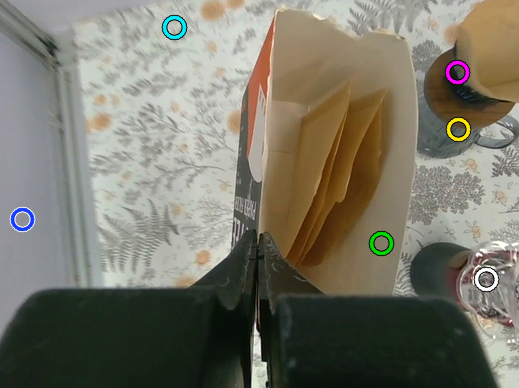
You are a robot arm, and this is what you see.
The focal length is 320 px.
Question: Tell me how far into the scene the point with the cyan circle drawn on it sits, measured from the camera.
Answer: 20.3 inches, roughly.

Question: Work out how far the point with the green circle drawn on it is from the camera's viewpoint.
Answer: Estimated at 5.8 inches.

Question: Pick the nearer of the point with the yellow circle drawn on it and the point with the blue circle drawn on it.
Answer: The point with the yellow circle drawn on it, it seems.

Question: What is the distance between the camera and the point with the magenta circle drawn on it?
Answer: Depth: 12.3 inches.

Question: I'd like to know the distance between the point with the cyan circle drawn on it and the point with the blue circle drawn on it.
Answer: 14.8 inches

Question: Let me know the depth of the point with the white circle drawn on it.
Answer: Maybe 10.9 inches.

